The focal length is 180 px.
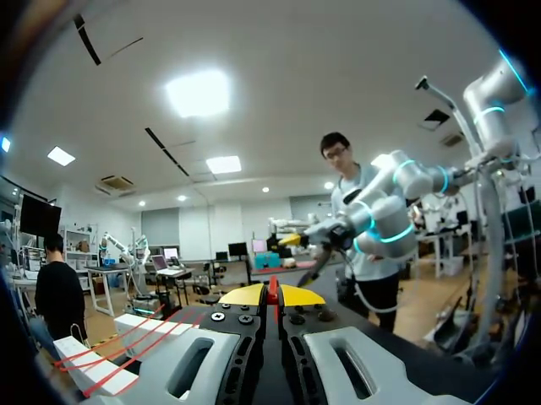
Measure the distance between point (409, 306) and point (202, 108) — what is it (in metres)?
3.525

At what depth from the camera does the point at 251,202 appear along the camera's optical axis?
4.999m

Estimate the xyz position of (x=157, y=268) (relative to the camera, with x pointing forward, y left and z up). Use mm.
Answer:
(2023, 1639, -847)

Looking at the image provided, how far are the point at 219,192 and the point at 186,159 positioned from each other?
1.665 metres

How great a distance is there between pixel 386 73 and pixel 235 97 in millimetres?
1790

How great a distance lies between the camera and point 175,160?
9.052ft

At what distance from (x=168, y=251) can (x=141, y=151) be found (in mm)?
3717

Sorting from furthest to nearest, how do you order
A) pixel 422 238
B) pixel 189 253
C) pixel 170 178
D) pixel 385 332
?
pixel 189 253 > pixel 170 178 > pixel 422 238 > pixel 385 332

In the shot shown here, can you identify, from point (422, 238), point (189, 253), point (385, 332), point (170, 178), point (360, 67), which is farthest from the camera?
point (189, 253)

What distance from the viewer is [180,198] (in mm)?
4364

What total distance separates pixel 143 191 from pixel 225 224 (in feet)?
8.013

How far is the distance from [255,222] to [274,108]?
3389 millimetres

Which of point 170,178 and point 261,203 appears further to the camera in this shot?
point 261,203

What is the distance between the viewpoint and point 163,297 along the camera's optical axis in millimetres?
1990

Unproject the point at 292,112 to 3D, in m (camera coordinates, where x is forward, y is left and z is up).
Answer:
(2.085, -0.227, 1.247)

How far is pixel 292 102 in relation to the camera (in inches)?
74.69

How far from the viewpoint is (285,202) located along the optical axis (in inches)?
199.59

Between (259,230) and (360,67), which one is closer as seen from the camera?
(360,67)

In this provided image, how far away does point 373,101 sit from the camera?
180.8 centimetres

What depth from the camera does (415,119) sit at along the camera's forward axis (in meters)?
2.031

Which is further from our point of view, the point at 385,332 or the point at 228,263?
the point at 228,263

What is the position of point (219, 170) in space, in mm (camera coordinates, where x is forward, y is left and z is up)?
(3365, 1088, 760)

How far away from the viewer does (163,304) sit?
1.979 metres
